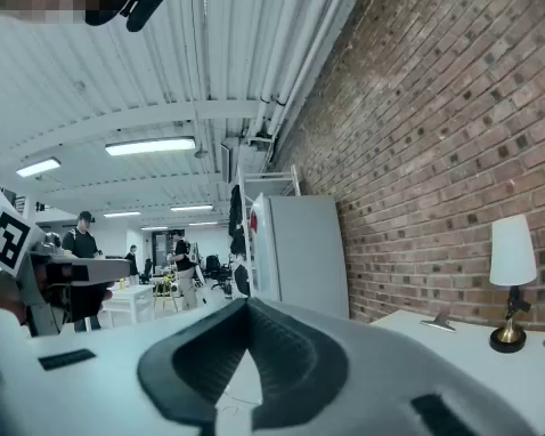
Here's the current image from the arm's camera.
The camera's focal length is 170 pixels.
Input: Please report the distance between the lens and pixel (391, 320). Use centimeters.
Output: 71.6 cm or so.
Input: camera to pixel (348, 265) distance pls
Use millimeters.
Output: 1240 mm.
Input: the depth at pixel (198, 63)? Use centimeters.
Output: I'd say 122.3 cm.
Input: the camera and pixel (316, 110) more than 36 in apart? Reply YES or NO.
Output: YES
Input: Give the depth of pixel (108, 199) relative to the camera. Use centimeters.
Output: Looks like 330.3 cm.
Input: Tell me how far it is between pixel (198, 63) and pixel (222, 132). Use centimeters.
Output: approx 119.0 cm
